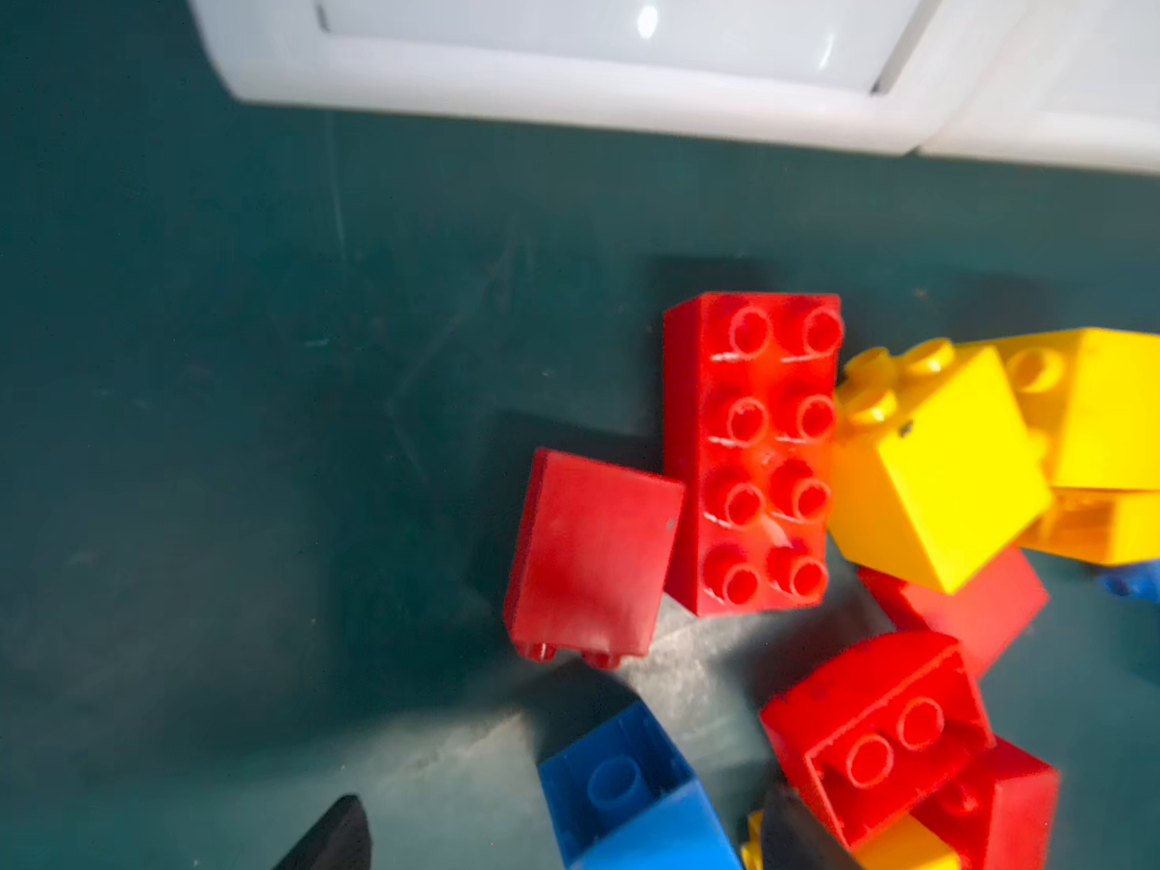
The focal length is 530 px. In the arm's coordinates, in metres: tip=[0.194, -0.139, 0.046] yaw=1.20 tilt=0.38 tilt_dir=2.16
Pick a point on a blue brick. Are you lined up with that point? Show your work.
Blue brick: at (643, 824)
Going straight down, the gripper lands at: (520, 692)
Gap right in the image ≈ 0.020 m
Gap up in the image ≈ -0.014 m
Image right, in the arm's axes = (cos(yaw), sin(yaw)) = (cos(1.20), sin(1.20)) = (0.362, 0.932)
Image up, in the arm's axes = (-sin(yaw), cos(yaw)) = (-0.932, 0.362)
Move = gap right × image right + gap up × image up = 0.020 × (0.362, 0.932) + (-0.014) × (-0.932, 0.362) = (0.020, 0.014) m
New position = tip + move = (0.194, -0.139) + (0.020, 0.014) = (0.214, -0.125) m
Distance to move = √(0.020² + 0.014²) = 0.024 m
Lined up (within 0.02 m)? 0.024 ≥ 0.02, so no
